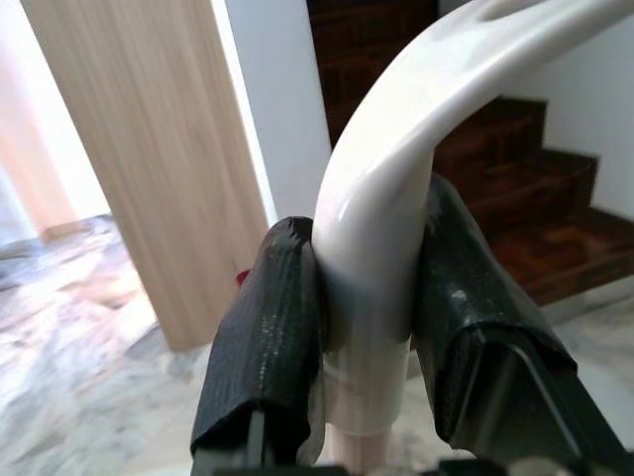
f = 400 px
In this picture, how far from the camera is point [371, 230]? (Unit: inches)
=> Maybe 2.5 in.
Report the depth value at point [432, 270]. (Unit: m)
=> About 0.065 m from the camera.
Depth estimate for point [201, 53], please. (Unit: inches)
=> Somewhere near 41.6 in.
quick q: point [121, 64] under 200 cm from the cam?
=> Yes
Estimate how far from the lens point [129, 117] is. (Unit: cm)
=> Its depth is about 108.5 cm.
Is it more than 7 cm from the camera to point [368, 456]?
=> Yes
